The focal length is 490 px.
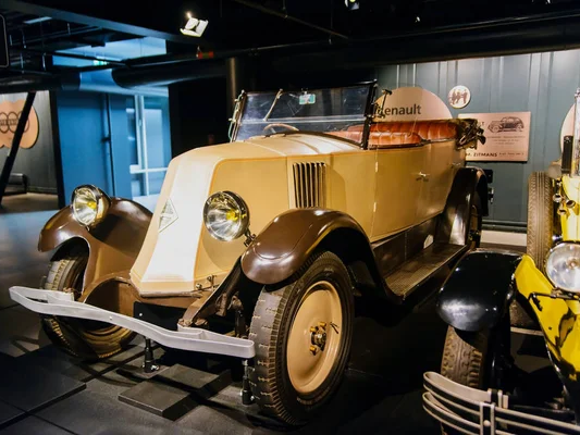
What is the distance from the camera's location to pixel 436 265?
158 inches

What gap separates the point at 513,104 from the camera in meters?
6.76

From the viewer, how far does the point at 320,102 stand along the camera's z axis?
12.5 feet

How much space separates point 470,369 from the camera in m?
2.06

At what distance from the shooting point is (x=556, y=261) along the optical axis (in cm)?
188

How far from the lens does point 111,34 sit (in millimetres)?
9786

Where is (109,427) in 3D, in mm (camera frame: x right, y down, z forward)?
(-956, 1115, 2585)

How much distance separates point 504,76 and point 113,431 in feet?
21.3

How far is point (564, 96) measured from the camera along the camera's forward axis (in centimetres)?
641

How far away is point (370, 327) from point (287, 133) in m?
1.67

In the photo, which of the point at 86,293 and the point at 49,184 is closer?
the point at 86,293

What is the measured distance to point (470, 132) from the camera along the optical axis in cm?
555

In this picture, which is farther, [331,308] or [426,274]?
[426,274]

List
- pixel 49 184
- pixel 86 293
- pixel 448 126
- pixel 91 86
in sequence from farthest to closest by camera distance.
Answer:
pixel 49 184, pixel 91 86, pixel 448 126, pixel 86 293

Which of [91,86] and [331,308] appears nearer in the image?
[331,308]

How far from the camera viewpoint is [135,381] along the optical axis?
310cm

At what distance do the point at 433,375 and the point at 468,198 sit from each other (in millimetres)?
3429

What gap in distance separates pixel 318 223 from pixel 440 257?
2.21m

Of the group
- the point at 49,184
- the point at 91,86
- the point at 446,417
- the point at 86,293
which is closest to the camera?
the point at 446,417

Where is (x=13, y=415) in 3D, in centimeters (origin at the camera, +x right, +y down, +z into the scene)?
(-152, 109, 269)

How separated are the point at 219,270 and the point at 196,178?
546mm

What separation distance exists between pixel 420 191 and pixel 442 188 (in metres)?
0.68

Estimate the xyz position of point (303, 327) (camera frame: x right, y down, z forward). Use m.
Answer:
(0.07, 0.59, 2.61)
